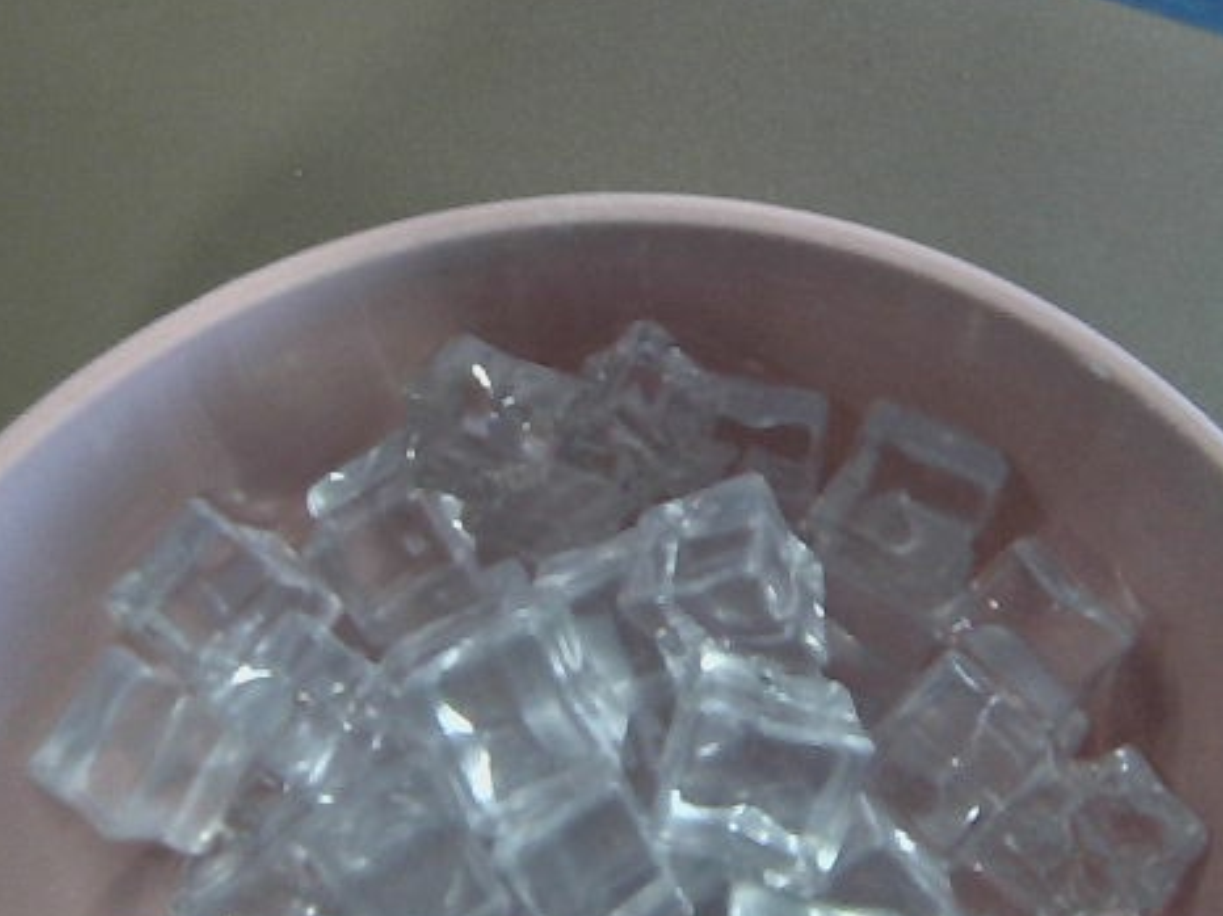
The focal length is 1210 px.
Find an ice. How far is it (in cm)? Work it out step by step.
Pixel: (137, 754)
Edge pixels: (68, 708), (223, 812)
Apparent size = sqrt((223 - 68)^2 + (812 - 708)^2) = 187 px
Physical size: about 2.8 cm
Depth = focal length * physical size / apparent size = 1210 * 2.8 / 187 = 18.1 cm
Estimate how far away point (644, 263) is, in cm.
15.1
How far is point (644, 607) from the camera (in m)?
0.178
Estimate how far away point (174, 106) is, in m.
0.236
